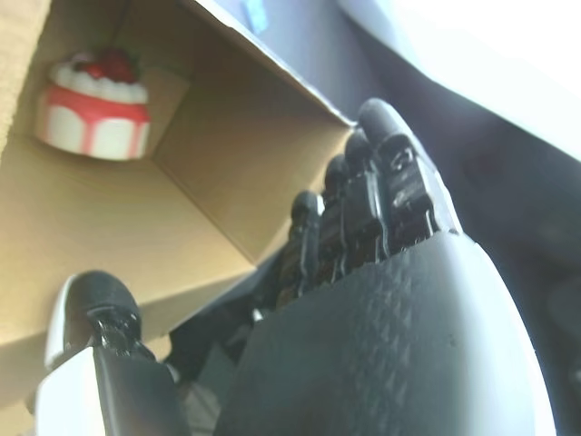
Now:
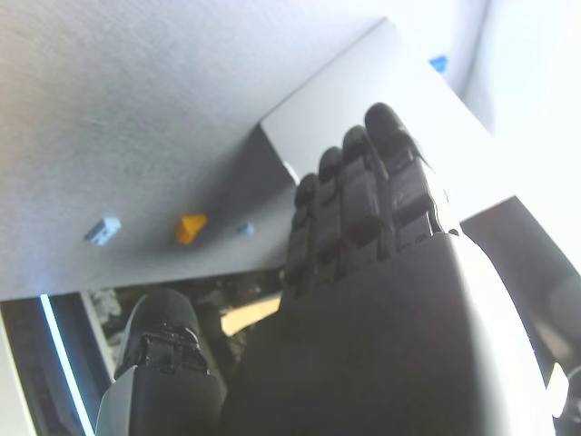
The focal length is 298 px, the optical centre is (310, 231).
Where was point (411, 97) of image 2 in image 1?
out of view
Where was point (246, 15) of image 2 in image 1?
out of view
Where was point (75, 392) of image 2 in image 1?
out of view
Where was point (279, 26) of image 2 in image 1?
out of view
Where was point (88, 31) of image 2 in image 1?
out of view
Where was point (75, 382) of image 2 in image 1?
out of view
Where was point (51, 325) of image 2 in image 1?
out of view
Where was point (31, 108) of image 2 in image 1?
out of view
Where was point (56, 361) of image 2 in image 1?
out of view
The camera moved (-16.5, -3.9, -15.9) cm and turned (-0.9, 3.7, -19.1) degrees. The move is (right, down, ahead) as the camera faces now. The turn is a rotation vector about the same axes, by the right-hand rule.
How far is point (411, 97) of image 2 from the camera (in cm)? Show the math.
In image 1: out of view, so can't triangulate
Estimated depth ≈ 23.2 cm
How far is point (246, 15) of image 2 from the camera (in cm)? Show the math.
In image 1: out of view, so can't triangulate
Estimated depth ≈ 18.7 cm
